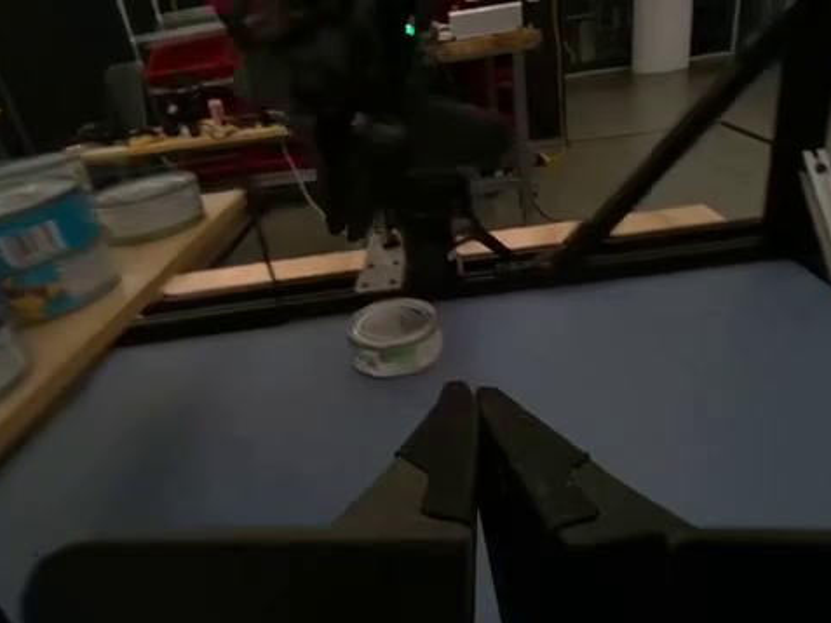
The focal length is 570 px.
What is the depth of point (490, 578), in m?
0.301
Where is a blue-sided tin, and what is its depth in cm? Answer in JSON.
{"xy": [32, 225], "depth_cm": 30.5}
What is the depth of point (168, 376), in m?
0.540
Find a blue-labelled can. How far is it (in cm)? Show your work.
Position in the image: (47, 289)
Edges: (52, 260), (71, 311)
Apparent size = √((71 − 52)² + (311 − 260)²) = 54 px
Real size ≈ 3.0 cm
Distance from the camera = focal length × real size / apparent size = 570 × 3.0 / 54 = 31.7 cm
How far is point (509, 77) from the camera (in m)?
3.078
